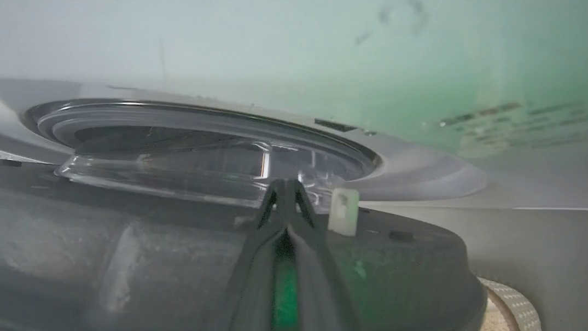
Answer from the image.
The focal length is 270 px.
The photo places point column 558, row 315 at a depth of 386 mm.
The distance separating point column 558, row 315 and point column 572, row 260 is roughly 85 mm.
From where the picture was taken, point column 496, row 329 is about 392 mm away.
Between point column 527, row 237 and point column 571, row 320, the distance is 125 mm.
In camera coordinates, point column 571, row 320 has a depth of 374 mm.
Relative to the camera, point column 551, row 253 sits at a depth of 408 mm.
